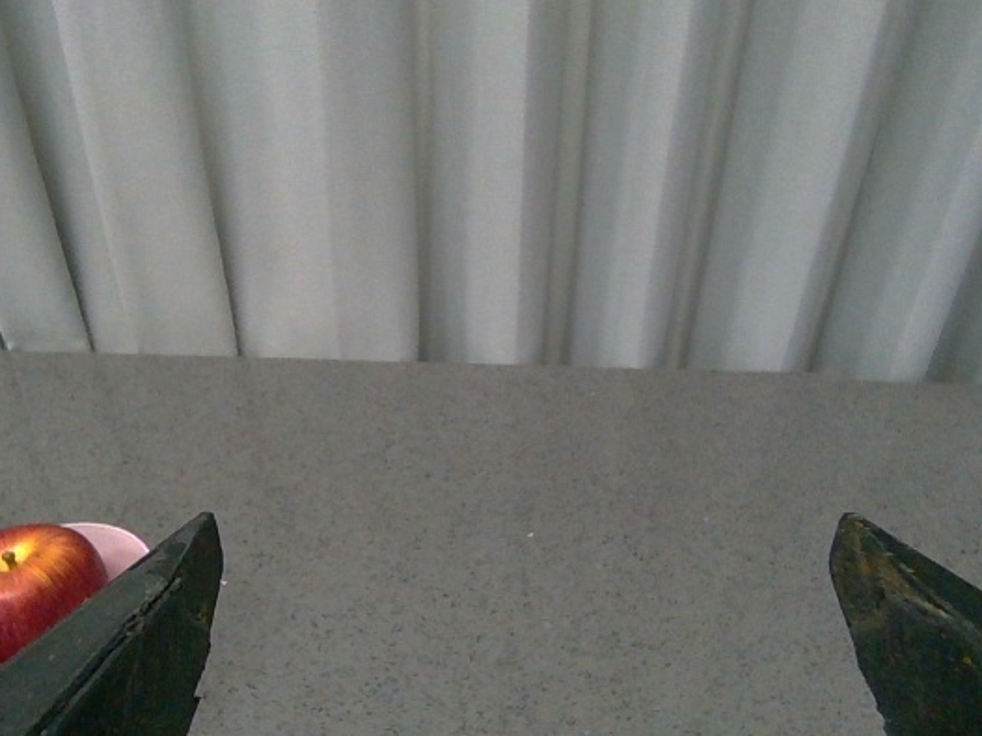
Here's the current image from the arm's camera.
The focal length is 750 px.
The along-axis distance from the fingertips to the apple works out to 7.3 inches.
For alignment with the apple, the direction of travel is left.
